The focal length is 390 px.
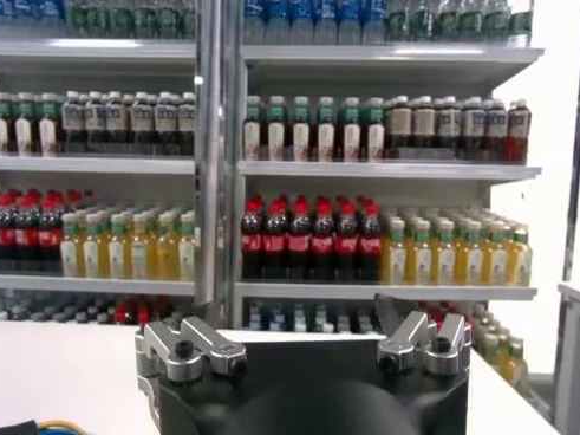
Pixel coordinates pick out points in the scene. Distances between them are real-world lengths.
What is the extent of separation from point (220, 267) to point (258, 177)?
0.456 meters

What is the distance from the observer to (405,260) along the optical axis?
1.146 m

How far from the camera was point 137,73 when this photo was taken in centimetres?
136.5

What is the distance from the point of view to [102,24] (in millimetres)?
1190

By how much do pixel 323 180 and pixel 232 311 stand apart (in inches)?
22.51

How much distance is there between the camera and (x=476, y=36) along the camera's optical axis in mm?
1159

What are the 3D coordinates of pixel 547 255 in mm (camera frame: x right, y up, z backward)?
(980, -146, -1478)

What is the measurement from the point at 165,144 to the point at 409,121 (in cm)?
72.7

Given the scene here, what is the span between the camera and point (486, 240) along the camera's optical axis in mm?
1134

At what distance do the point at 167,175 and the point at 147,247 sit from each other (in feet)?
1.237

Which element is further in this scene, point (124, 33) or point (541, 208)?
point (541, 208)

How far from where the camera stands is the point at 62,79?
1.444 m

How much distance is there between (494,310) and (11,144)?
5.844 feet

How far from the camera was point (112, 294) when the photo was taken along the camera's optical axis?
4.584 ft

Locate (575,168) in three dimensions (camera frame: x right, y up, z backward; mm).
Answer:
(741, 127, -1008)

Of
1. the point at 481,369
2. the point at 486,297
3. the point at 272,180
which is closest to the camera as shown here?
the point at 481,369

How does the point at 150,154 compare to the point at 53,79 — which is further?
the point at 53,79

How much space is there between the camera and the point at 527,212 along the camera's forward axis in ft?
4.842

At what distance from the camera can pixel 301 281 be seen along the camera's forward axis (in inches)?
45.27

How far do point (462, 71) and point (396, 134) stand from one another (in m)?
0.331

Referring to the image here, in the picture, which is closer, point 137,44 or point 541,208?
point 137,44

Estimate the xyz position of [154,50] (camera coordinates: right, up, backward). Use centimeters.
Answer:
(-38.9, 47.8, -112.2)

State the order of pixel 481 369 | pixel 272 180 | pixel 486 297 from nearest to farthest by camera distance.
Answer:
pixel 481 369, pixel 486 297, pixel 272 180
